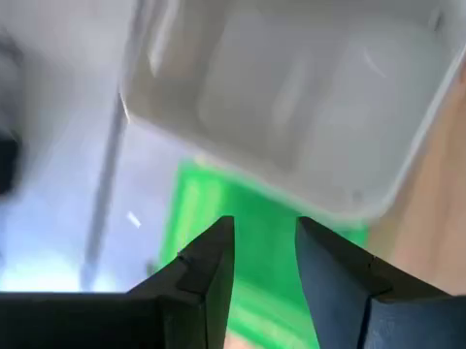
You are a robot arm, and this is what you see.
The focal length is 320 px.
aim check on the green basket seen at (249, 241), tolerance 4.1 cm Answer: no
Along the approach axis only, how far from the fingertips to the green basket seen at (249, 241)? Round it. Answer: ~0.15 m
